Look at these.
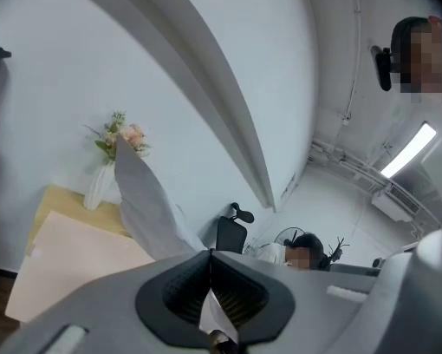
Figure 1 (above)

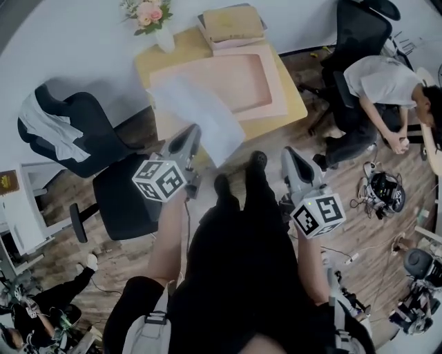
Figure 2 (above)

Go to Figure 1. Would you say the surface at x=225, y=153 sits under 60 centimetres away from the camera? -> No
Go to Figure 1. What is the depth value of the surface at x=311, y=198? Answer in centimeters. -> 308.5 centimetres
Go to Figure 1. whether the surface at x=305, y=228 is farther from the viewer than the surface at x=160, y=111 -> Yes
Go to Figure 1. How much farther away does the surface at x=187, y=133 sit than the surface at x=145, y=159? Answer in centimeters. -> 10.8 centimetres
